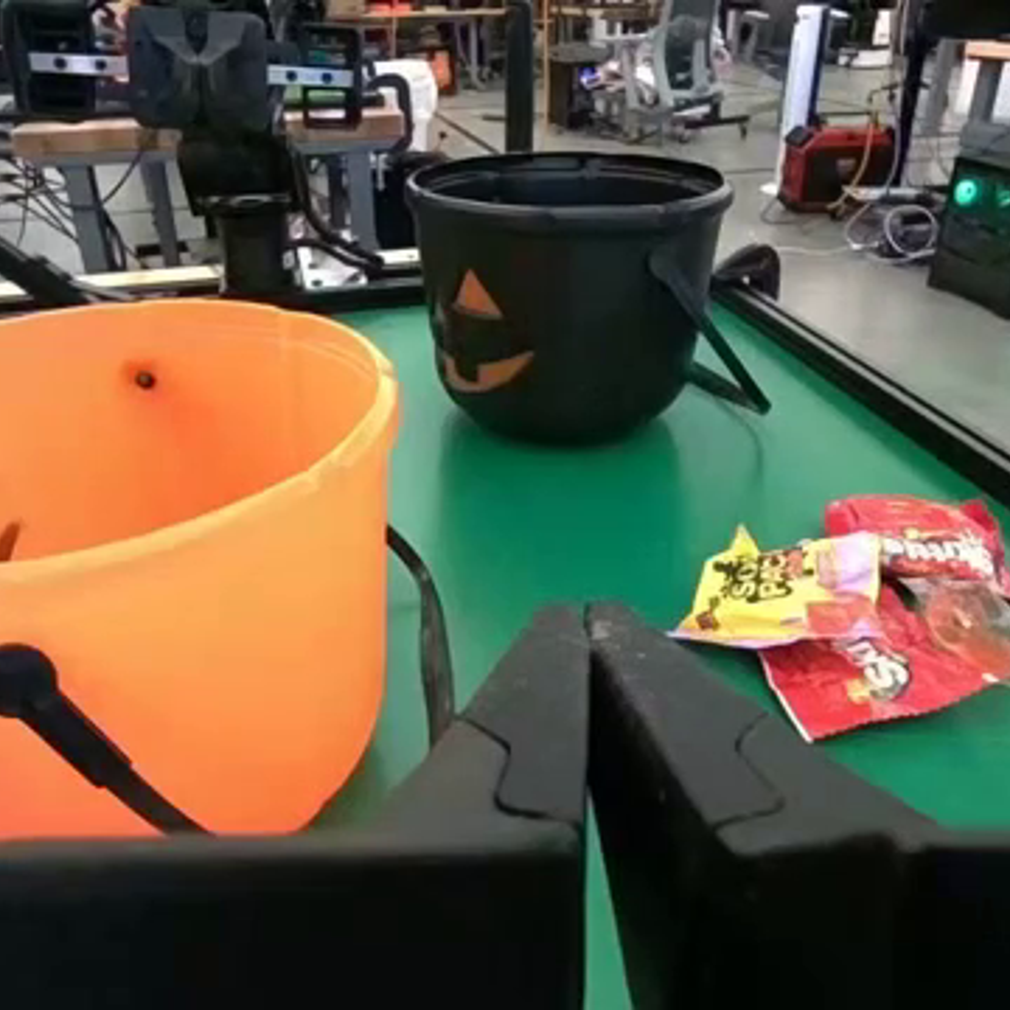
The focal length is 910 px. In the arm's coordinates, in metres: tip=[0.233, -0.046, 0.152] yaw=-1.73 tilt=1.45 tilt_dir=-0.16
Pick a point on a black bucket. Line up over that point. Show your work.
Black bucket: pixel (565, 237)
Going straight down, the gripper lands: below the image
Offset right in the image ≈ 0.029 m
Offset up in the image ≈ 0.362 m
Image right, in the arm's axes = (cos(yaw), sin(yaw)) = (cos(-1.73), sin(-1.73)) = (-0.159, -0.987)
Image up, in the arm's axes = (-sin(yaw), cos(yaw)) = (0.987, -0.159)
Move = offset right * image right + offset up * image up = 0.029 * (-0.159, -0.987) + 0.362 * (0.987, -0.159) = (0.353, -0.086) m
New position = tip + move = (0.233, -0.046) + (0.353, -0.086) = (0.586, -0.132) m
Length of the move = sqrt(0.353^2 + (-0.086)^2) = 0.363 m
Lined up before the move (within 0.02 m)? 0.363 >= 0.02, so no
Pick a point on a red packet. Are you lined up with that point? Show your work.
Red packet: pixel (941, 537)
Going straight down, the gripper lands: below the image
Offset right in the image ≈ 0.189 m
Offset up in the image ≈ 0.256 m
Image right, in the arm's axes = (cos(yaw), sin(yaw)) = (cos(-1.73), sin(-1.73)) = (-0.159, -0.987)
Image up, in the arm's axes = (-sin(yaw), cos(yaw)) = (0.987, -0.159)
Move = offset right * image right + offset up * image up = 0.189 * (-0.159, -0.987) + 0.256 * (0.987, -0.159) = (0.223, -0.227) m
New position = tip + move = (0.233, -0.046) + (0.223, -0.227) = (0.456, -0.273) m
Length of the move = sqrt(0.223^2 + (-0.227)^2) = 0.318 m
Lined up (within 0.02 m)? 0.318 >= 0.02, so no
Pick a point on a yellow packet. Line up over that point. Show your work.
Yellow packet: pixel (778, 598)
Going straight down, the gripper lands: below the image
Offset right in the image ≈ 0.102 m
Offset up in the image ≈ 0.205 m
Image right, in the arm's axes = (cos(yaw), sin(yaw)) = (cos(-1.73), sin(-1.73)) = (-0.159, -0.987)
Image up, in the arm's axes = (-sin(yaw), cos(yaw)) = (0.987, -0.159)
Move = offset right * image right + offset up * image up = 0.102 * (-0.159, -0.987) + 0.205 * (0.987, -0.159) = (0.186, -0.133) m
New position = tip + move = (0.233, -0.046) + (0.186, -0.133) = (0.419, -0.179) m
Length of the move = sqrt(0.186^2 + (-0.133)^2) = 0.229 m
Lined up before the move (within 0.02 m)? 0.229 >= 0.02, so no
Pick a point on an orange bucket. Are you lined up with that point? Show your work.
Orange bucket: pixel (79, 481)
Going straight down, the gripper lands: below the image
Offset right in the image ≈ -0.161 m
Offset up in the image ≈ 0.214 m
Image right, in the arm's axes = (cos(yaw), sin(yaw)) = (cos(-1.73), sin(-1.73)) = (-0.159, -0.987)
Image up, in the arm's axes = (-sin(yaw), cos(yaw)) = (0.987, -0.159)
Move = offset right * image right + offset up * image up = -0.161 * (-0.159, -0.987) + 0.214 * (0.987, -0.159) = (0.237, 0.125) m
New position = tip + move = (0.233, -0.046) + (0.237, 0.125) = (0.470, 0.079) m
Length of the move = sqrt(0.237^2 + 0.125^2) = 0.268 m
Lined up (within 0.02 m)? 0.268 >= 0.02, so no
